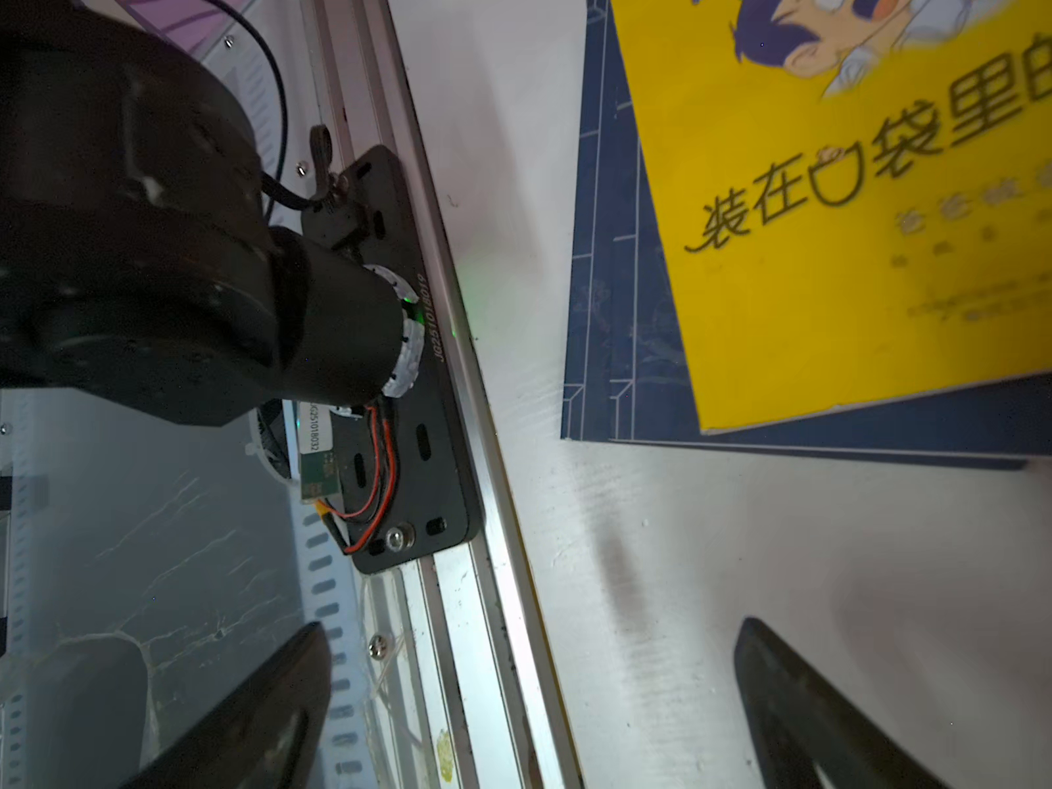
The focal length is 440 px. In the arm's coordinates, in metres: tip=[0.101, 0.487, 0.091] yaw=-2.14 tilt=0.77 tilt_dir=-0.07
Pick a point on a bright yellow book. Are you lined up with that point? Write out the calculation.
Bright yellow book: pixel (919, 168)
Where the gripper would land, going straight down: (626, 578)
Error right in the picture ≈ 0.088 m
Error up in the picture ≈ 0.106 m
Picture right, in the arm's axes = (cos(yaw), sin(yaw)) = (cos(-2.14), sin(-2.14)) = (-0.539, -0.842)
Picture up, in the arm's axes = (-sin(yaw), cos(yaw)) = (0.842, -0.539)
Move = error right × picture right + error up × picture up = 0.088 × (-0.539, -0.842) + 0.106 × (0.842, -0.539) = (0.042, -0.131) m
Goal = tip + move = (0.101, 0.487) + (0.042, -0.131) = (0.143, 0.356) m
Length of the move = √(0.042² + (-0.131)²) = 0.138 m
Lined up (within 0.02 m)? 0.138 ≥ 0.02, so no
